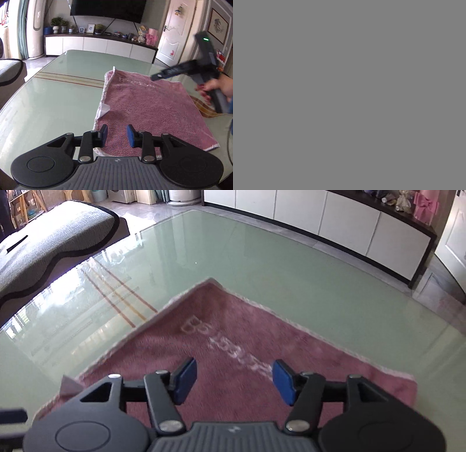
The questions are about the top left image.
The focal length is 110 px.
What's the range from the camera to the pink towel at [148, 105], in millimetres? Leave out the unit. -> 293
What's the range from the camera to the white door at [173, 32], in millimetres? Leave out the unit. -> 1948
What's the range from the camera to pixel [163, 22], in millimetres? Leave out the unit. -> 1398
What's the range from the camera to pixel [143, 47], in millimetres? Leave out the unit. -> 1448
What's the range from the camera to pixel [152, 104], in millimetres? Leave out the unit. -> 299
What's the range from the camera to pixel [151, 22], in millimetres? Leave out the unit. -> 1428
